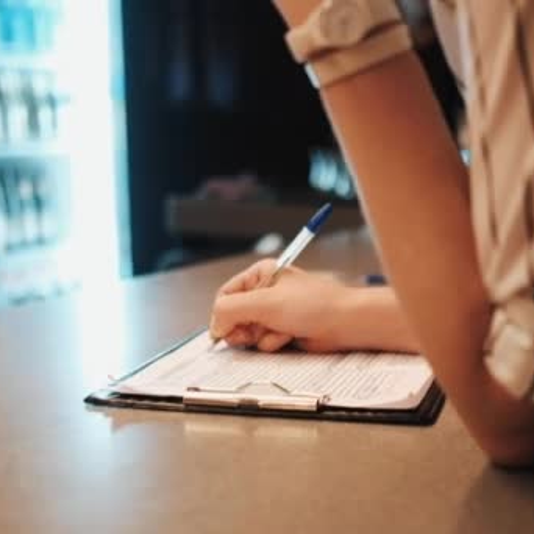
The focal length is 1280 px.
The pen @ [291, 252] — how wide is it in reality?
11 mm

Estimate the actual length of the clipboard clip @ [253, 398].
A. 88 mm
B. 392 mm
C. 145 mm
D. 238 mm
A

